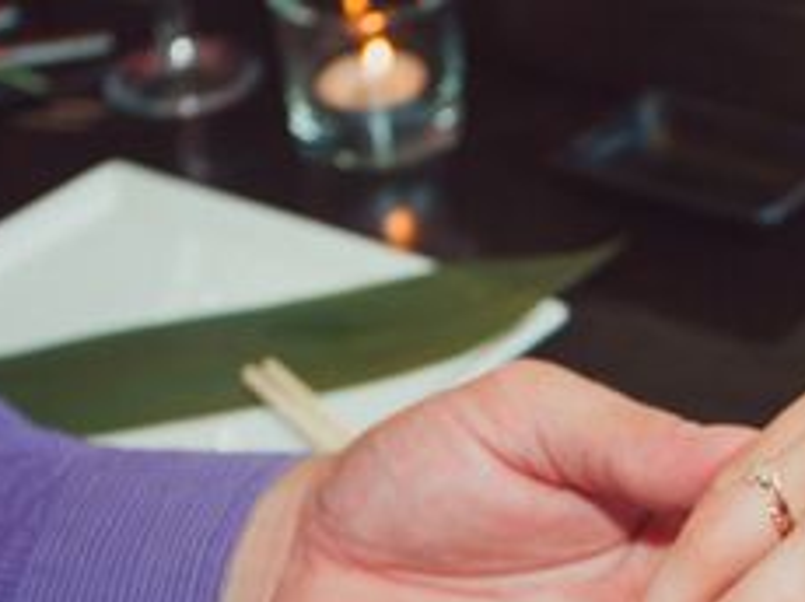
Depth order question: does the wooden chopstick at (295, 404) come after the point at (117, 22) going away from the camera? no
is the point at (505, 400) closer than 61 cm to the camera no
camera distance: the point at (488, 414) less than the black rectangular tray at (708, 159)? yes
Estimate depth: the point at (26, 288). 104.5 cm
Find the real distance, not the image one, between the black rectangular tray at (708, 159) and the wooden chopstick at (295, 404). 19.6 cm
Find the real distance, not the image one, between the point at (26, 288) and the point at (488, 414). 25.1 cm
